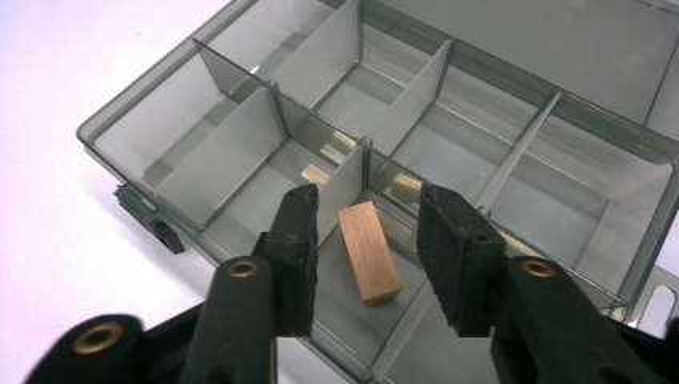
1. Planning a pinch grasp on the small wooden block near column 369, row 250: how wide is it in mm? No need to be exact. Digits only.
13
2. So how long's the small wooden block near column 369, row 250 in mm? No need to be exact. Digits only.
36
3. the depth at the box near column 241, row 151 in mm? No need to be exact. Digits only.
151
